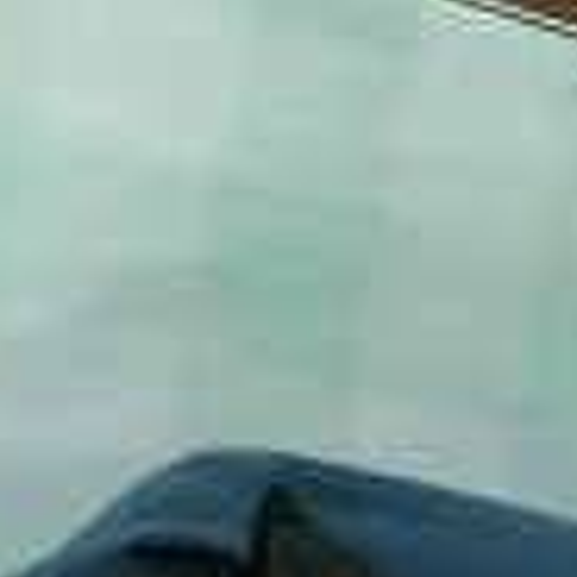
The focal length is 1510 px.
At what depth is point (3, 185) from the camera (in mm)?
322

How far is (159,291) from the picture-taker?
1.069 ft

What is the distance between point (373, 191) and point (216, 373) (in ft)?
0.188

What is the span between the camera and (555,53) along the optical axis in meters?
0.366

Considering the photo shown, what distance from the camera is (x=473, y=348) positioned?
13.50 inches

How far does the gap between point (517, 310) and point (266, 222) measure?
6.2 centimetres

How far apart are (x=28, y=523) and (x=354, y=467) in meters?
0.072

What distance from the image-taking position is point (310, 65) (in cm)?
34.7

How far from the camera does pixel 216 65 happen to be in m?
0.341

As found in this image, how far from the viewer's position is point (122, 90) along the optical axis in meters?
0.333

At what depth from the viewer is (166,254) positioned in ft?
1.078

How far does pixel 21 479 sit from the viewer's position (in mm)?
307

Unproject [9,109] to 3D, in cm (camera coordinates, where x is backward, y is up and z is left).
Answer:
(-32.5, 3.9, 6.0)

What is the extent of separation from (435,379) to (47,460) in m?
0.089

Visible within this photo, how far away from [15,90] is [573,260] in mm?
134

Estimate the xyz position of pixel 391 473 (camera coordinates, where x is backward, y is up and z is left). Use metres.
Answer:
(-0.333, -0.041, -0.023)

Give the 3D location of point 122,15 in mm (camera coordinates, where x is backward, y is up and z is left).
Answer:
(-337, 61, 37)

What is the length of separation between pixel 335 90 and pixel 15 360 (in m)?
0.097
